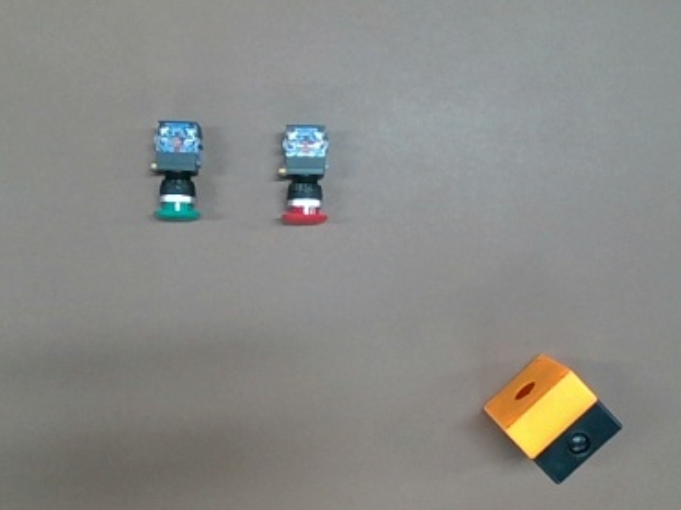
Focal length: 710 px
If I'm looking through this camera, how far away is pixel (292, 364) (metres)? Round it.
approximately 0.63 metres
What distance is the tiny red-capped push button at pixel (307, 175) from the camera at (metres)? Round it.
approximately 0.60 metres
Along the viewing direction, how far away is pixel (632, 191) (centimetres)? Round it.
approximately 63 centimetres
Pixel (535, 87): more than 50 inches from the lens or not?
no
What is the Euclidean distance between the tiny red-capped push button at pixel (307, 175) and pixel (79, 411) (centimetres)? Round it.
approximately 29 centimetres
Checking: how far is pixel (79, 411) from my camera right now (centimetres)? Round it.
approximately 62 centimetres
